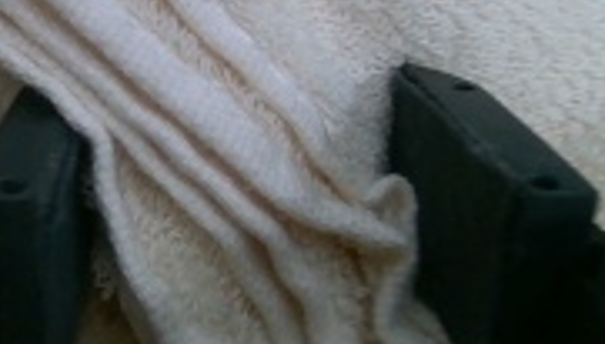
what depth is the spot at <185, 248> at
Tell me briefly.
Close to 8.2cm.

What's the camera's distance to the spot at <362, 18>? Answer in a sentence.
I'd estimate 9.3cm.

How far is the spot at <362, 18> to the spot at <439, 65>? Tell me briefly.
~1.1cm

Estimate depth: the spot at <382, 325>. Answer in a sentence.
I'd estimate 8.5cm.

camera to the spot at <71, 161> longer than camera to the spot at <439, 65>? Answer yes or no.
no

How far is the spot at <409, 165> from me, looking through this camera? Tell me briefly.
8.8cm, roughly.

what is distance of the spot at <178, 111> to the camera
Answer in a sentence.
That's 8.1cm.

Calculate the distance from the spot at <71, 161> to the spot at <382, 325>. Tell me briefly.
Around 3.9cm.

